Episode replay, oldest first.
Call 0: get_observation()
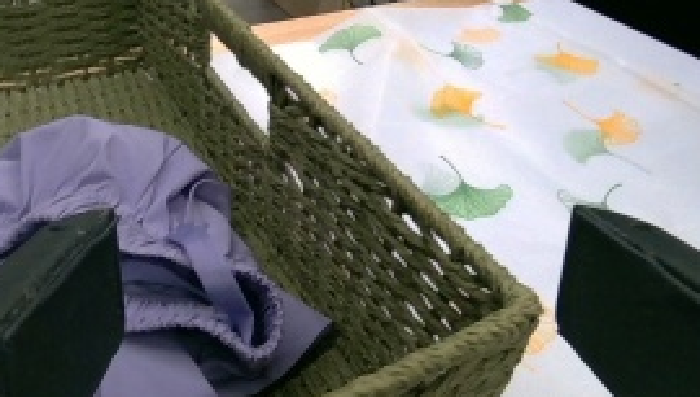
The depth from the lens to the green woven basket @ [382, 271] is 20.7 cm.
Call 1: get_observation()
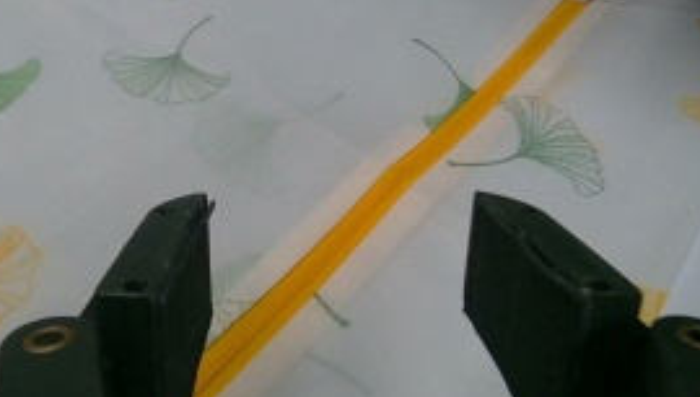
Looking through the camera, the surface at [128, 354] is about 7.0 cm away.
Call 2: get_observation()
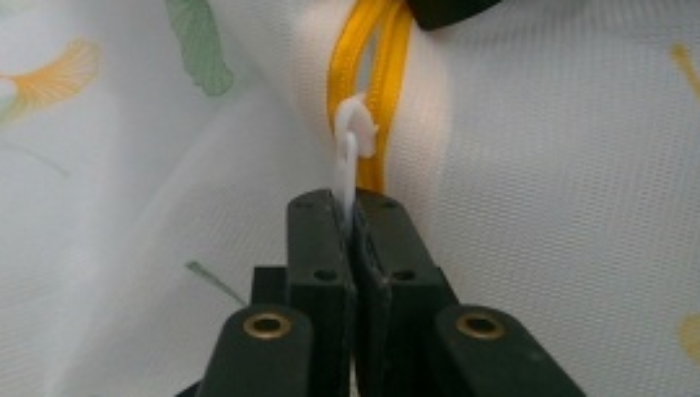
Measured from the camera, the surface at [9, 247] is 15.7 cm away.
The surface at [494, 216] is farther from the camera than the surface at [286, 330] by 3.5 cm.
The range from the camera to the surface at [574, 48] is 12.6 cm.
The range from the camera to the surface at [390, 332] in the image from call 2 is 7.3 cm.
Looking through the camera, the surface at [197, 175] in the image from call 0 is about 27.5 cm away.
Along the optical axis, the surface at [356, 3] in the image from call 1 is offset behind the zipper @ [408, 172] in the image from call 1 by 6.6 cm.
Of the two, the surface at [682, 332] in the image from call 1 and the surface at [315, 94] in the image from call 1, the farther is the surface at [315, 94] in the image from call 1.
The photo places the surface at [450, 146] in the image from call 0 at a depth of 41.3 cm.
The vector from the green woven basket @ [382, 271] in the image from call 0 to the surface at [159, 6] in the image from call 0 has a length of 24.4 cm.
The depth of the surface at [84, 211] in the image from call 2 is 17.0 cm.
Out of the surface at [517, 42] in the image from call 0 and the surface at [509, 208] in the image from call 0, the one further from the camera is the surface at [517, 42] in the image from call 0.
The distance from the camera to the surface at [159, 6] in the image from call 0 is 34.7 cm.
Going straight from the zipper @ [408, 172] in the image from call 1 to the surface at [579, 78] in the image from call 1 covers 9.5 cm.
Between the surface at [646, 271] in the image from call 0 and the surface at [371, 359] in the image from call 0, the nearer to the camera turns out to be the surface at [646, 271] in the image from call 0.
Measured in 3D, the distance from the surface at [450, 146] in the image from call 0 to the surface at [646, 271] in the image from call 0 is 33.5 cm.
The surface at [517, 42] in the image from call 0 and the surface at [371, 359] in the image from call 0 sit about 41.8 cm from each other.
